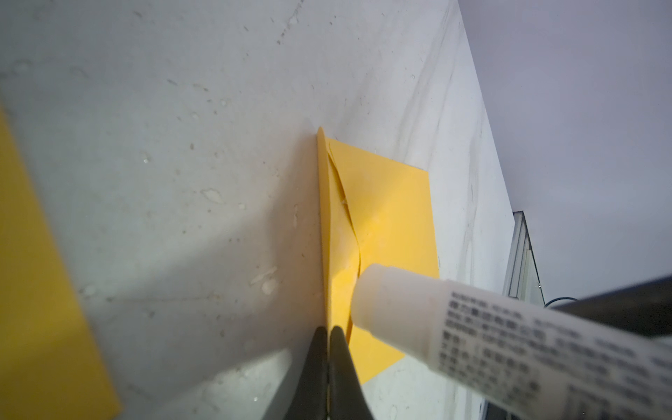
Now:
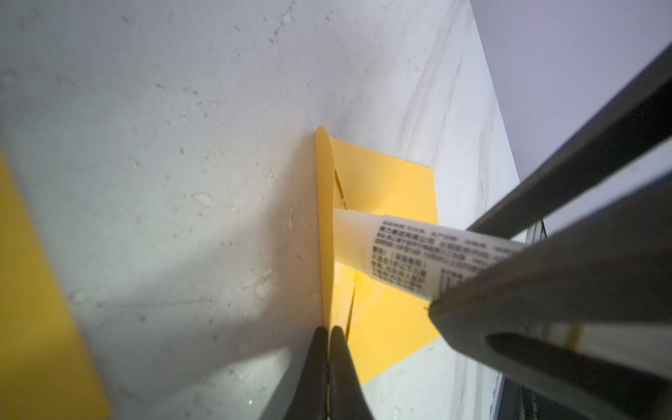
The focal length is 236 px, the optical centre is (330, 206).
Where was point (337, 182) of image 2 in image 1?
[340, 183]
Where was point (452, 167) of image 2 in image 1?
[445, 171]
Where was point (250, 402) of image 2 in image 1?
[255, 399]
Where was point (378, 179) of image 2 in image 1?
[377, 181]
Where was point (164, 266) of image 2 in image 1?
[173, 262]
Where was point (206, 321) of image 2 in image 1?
[214, 317]
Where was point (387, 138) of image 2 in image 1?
[386, 142]
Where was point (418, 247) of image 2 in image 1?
moved
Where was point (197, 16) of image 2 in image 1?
[208, 15]
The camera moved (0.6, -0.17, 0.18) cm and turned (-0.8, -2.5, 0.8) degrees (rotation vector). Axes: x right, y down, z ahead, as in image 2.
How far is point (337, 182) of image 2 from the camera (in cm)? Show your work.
Same point in image 1: (340, 183)
Lens distortion: small
With the camera's turn undone = (340, 183) rotated by (0.8, 2.5, -0.8) degrees = (350, 179)
Disparity in x = 350 - 337 = 13 px
Pixels from centre = 350 - 330 = 20 px
Depth = (focal length · move right - pixels from centre · move ahead) / disparity = (236 · 0.6 - 20 · 0.18) / 13 = (141.6 - 3.6) / 13 = 138 / 13 = 10.6 cm
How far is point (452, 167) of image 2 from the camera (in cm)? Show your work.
Same point in image 1: (445, 171)
Lens distortion: small
With the camera's turn undone = (445, 171) rotated by (0.8, 2.5, -0.8) degrees = (458, 165)
Disparity in x = 458 - 452 = 6 px, too small to triangulate
Depth ≈ 21.2 cm
